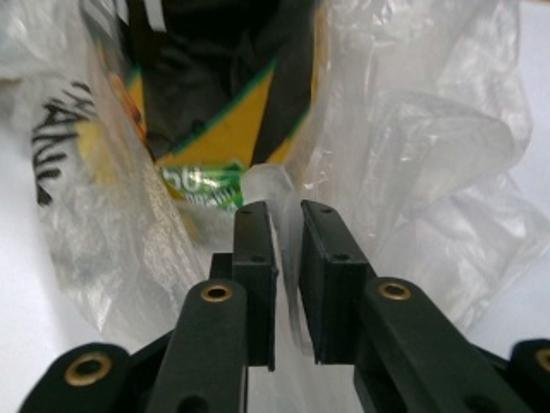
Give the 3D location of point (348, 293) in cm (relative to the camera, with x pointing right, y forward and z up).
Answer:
(1.5, 7.6, -1.8)

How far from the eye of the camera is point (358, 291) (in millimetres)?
76

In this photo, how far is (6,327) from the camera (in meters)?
0.158

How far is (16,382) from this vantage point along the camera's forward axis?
0.465 ft

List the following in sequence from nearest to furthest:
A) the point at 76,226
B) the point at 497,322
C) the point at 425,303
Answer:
the point at 425,303 → the point at 497,322 → the point at 76,226

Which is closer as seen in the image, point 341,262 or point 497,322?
point 341,262

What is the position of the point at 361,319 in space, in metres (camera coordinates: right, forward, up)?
(0.017, 0.076, -0.023)

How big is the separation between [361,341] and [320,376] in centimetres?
3.9

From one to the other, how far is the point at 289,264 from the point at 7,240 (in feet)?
0.576

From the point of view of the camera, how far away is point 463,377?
5.1 centimetres

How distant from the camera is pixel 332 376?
11.0 centimetres

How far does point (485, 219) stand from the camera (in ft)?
0.572

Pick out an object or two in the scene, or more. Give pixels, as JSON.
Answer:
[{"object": "plastic bag", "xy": [423, 129]}, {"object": "chip bag", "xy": [222, 104]}]

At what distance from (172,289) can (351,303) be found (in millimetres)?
103

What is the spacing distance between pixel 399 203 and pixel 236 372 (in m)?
0.148

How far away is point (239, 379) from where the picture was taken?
0.050 m

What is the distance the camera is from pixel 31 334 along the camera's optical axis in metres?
0.155

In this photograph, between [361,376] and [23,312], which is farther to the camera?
[23,312]
